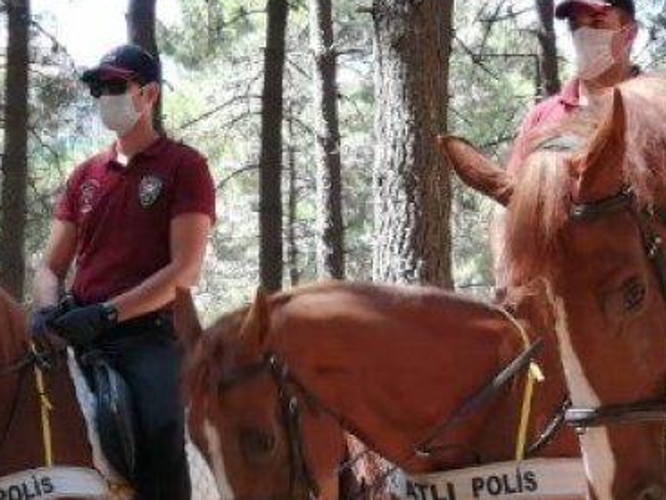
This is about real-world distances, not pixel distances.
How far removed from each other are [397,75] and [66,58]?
11006 millimetres

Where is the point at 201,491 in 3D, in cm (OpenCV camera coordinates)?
(-54, 99, 698)

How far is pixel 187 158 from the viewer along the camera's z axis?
7.04m

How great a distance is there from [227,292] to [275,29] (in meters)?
17.0

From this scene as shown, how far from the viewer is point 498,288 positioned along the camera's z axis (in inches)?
152

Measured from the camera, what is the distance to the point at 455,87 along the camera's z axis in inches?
988

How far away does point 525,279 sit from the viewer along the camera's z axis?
370cm

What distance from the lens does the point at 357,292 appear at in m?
5.91

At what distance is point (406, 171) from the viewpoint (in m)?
10.0

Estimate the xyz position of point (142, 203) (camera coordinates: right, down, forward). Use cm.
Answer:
(-77, -19, 697)

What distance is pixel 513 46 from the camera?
2387 cm

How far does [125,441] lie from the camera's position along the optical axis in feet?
21.6

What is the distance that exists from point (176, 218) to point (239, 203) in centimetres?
2839

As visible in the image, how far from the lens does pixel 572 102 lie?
6.45 meters

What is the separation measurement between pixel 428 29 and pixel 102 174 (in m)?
3.53

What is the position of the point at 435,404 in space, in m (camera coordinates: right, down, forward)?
(0.35, 0.52, 5.76)

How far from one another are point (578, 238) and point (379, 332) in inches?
86.1
